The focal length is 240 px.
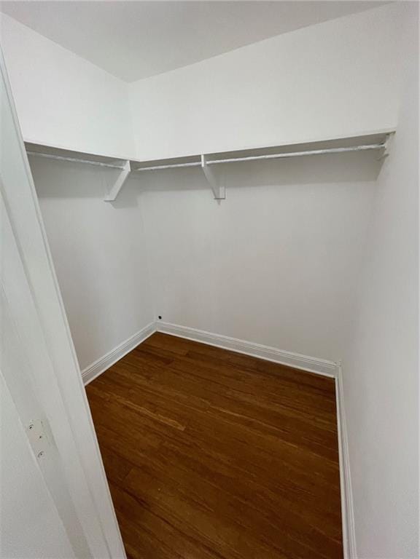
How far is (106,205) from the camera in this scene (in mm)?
2121

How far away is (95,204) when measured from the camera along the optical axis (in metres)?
2.03

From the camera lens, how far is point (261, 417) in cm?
175

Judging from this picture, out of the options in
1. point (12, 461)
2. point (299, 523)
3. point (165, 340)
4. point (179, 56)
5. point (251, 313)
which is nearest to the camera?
point (12, 461)

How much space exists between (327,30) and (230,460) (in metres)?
2.64

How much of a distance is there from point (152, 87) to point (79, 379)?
2.28m

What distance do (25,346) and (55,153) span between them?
1611 mm

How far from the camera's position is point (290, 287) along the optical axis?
2049 mm

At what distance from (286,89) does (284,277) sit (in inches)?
52.5

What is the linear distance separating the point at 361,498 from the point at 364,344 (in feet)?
2.24

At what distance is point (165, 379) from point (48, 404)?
1.64m

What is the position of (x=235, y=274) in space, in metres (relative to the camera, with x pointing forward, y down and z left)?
(2.24, -0.05, -0.24)

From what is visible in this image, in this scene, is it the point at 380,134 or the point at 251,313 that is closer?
the point at 380,134

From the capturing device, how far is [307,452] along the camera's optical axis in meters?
1.50

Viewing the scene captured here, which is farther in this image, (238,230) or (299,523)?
(238,230)

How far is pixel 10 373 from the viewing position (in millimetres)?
511

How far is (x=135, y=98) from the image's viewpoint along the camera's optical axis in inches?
81.4

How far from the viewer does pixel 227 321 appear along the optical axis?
2.44 m

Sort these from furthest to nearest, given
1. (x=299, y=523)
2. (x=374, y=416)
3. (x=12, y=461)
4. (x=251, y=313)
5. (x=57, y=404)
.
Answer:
1. (x=251, y=313)
2. (x=299, y=523)
3. (x=374, y=416)
4. (x=57, y=404)
5. (x=12, y=461)

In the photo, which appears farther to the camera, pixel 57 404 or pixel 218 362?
pixel 218 362

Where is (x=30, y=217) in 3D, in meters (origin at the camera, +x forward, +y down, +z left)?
(0.53, -0.14, 0.40)

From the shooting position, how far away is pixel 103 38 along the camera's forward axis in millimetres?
1495

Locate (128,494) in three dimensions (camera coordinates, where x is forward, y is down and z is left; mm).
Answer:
(1312, 1184, 447)
